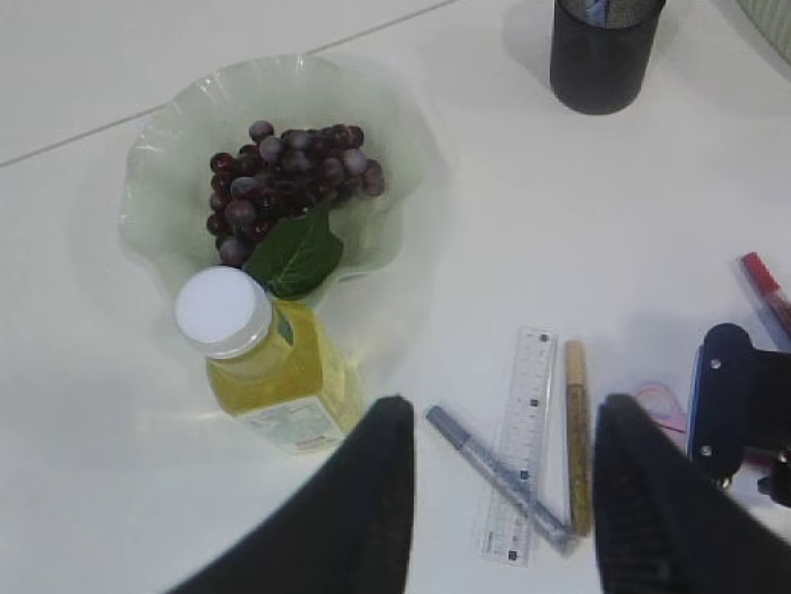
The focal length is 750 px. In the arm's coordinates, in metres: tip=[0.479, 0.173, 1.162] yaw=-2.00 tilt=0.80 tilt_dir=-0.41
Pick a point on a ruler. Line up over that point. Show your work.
Ruler: at (519, 443)
Going straight down, the gripper lands at: (509, 561)
Error right in the image ≈ 0.007 m
Error up in the image ≈ 0.074 m
Image right, in the arm's axes = (cos(yaw), sin(yaw)) = (cos(-2.00), sin(-2.00)) = (-0.416, -0.909)
Image up, in the arm's axes = (-sin(yaw), cos(yaw)) = (0.909, -0.416)
Move = error right × image right + error up × image up = 0.007 × (-0.416, -0.909) + 0.074 × (0.909, -0.416) = (0.064, -0.037) m
New position = tip + move = (0.479, 0.173) + (0.064, -0.037) = (0.543, 0.136) m
Length of the move = √(0.064² + (-0.037)²) = 0.074 m
Already lined up (within 0.02 m)? 0.074 ≥ 0.02, so no
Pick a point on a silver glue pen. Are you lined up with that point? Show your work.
Silver glue pen: at (489, 460)
Going straight down, the gripper lands at: (509, 561)
Error right in the image ≈ -0.013 m
Error up in the image ≈ 0.062 m
Image right, in the arm's axes = (cos(yaw), sin(yaw)) = (cos(-2.00), sin(-2.00)) = (-0.416, -0.909)
Image up, in the arm's axes = (-sin(yaw), cos(yaw)) = (0.909, -0.416)
Move = error right × image right + error up × image up = -0.013 × (-0.416, -0.909) + 0.062 × (0.909, -0.416) = (0.062, -0.014) m
New position = tip + move = (0.479, 0.173) + (0.062, -0.014) = (0.541, 0.159) m
Length of the move = √(0.062² + (-0.014)²) = 0.064 m
Lined up (within 0.02 m)? 0.064 ≥ 0.02, so no
